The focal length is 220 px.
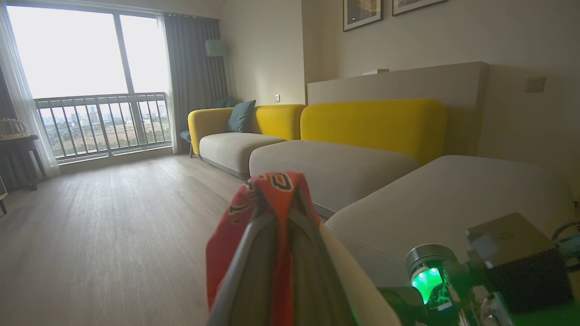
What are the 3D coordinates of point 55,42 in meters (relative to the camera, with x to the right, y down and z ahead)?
(-2.930, -1.443, 2.633)

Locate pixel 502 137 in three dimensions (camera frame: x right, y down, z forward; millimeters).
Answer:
(1423, -130, 1421)

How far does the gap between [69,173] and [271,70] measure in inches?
111.75

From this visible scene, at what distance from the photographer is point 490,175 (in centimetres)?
85.4

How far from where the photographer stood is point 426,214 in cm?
61.7

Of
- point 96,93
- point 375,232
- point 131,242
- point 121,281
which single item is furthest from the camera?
point 96,93

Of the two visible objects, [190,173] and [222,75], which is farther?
[222,75]

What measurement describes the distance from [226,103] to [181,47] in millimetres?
1047

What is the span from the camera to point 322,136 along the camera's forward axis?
6.340ft

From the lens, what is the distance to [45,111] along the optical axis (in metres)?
2.611

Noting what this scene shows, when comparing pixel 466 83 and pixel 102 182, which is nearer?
pixel 466 83

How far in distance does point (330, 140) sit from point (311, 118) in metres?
0.289

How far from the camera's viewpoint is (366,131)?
5.240 feet

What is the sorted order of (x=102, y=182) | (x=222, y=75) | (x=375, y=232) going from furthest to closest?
(x=222, y=75) → (x=102, y=182) → (x=375, y=232)

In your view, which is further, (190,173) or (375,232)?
(190,173)

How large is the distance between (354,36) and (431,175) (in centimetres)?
183.4

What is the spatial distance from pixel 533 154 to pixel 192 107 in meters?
3.820

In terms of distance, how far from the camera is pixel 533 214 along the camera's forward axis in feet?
1.874

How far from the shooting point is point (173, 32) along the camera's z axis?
10.448 feet

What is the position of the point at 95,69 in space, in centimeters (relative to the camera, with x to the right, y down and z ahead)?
(-262.9, -120.2, 293.5)

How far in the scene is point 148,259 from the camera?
107.9 centimetres

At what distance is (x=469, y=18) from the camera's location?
4.831ft

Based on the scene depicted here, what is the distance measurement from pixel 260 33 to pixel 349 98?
5.547 feet
